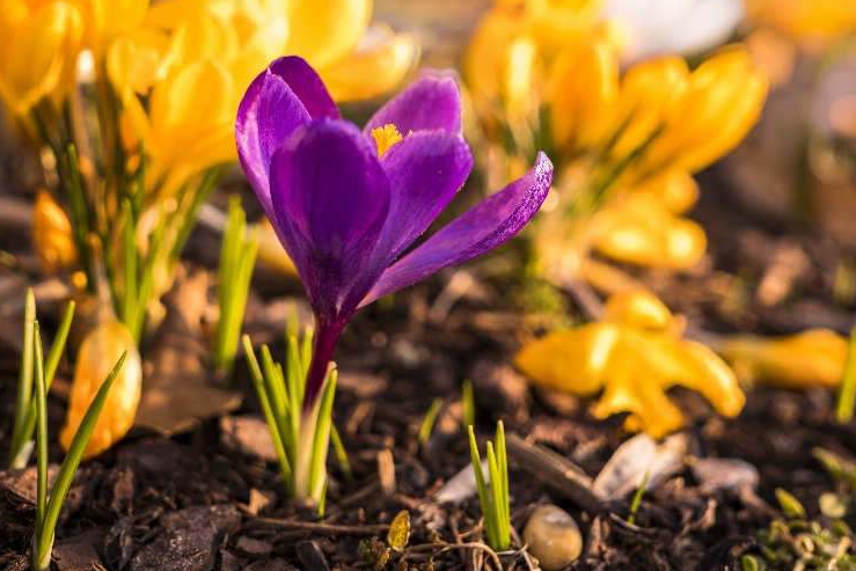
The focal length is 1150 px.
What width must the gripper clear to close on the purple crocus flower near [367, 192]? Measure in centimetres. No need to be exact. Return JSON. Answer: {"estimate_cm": 6}
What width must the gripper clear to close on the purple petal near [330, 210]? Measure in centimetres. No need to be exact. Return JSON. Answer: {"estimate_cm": 2}
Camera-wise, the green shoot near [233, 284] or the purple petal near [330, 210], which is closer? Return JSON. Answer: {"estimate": "purple petal"}
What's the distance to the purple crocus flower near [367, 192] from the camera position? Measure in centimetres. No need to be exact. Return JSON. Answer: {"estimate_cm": 18}
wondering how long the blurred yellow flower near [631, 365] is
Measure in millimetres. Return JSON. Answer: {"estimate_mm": 54}
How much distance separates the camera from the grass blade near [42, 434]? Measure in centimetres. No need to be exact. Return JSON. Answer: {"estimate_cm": 20}
